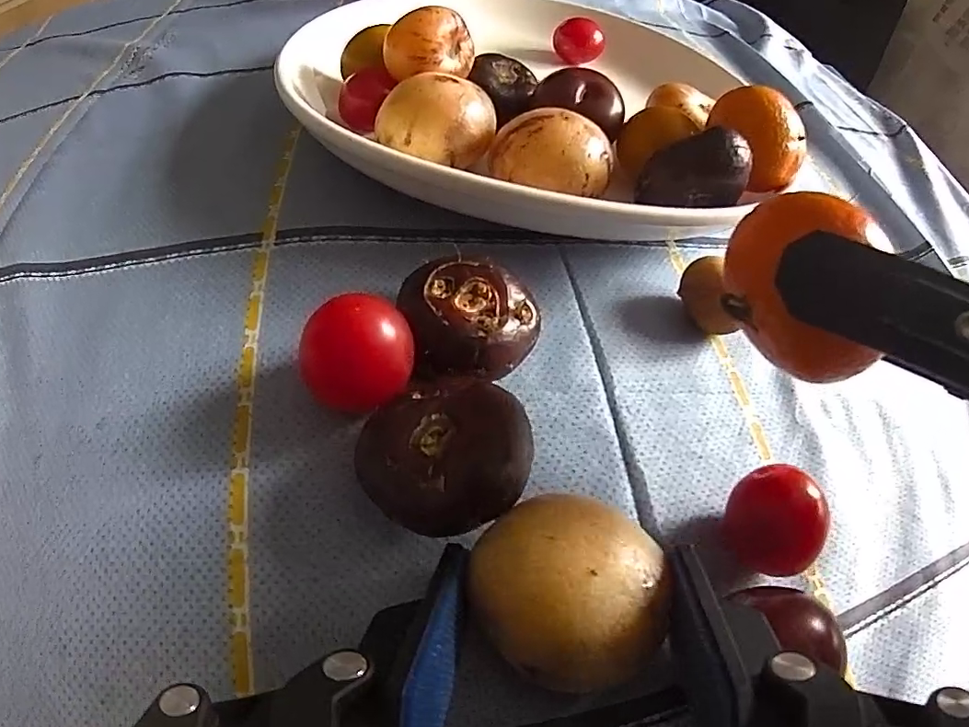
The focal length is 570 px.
[INFO] required jaw opening for the tan round fruit at column 567, row 584: 4 cm
[INFO] dist the red tomato at column 357, row 351 to the white bowl at column 516, row 23: 29 cm
[INFO] the tan round fruit at column 567, row 584 distance from lens: 10 cm
